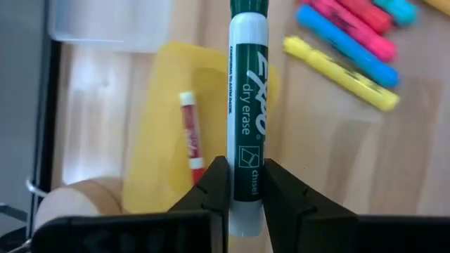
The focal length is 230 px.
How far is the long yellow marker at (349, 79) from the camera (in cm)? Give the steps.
Real span ~ 14.1 cm
Edges: (284, 41), (394, 106)
Apparent span = sqrt((394 - 284)**2 + (106 - 41)**2) = 128 px
Distance from the camera = focal length * real span / apparent span = 230 * 14.1 / 128 = 25.3 cm
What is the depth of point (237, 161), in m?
0.09
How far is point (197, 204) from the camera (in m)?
0.06
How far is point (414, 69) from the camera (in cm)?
25.5
